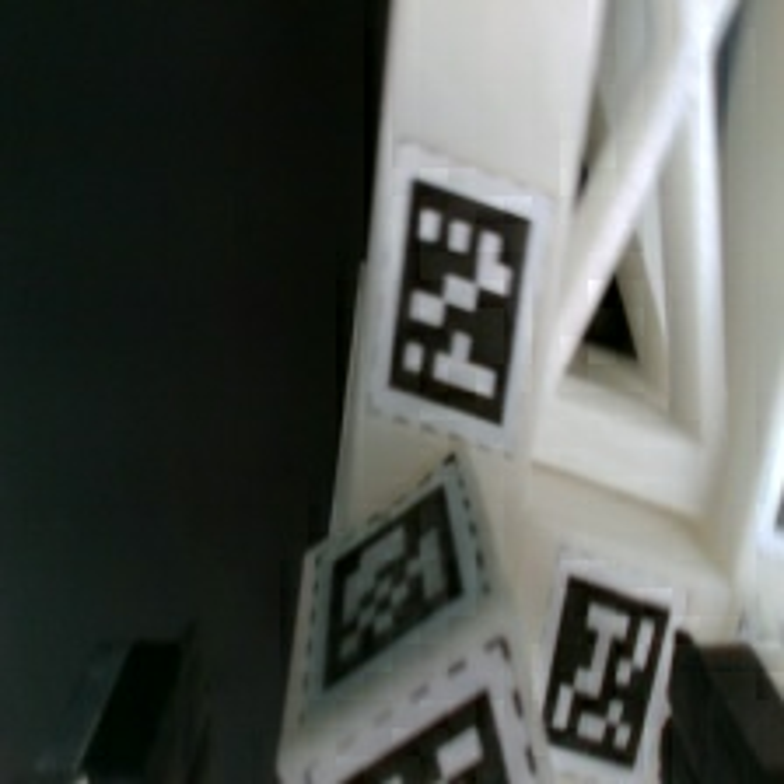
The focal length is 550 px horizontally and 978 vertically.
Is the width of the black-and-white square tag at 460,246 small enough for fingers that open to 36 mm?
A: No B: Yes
B
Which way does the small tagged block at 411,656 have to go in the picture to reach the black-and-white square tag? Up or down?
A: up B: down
A
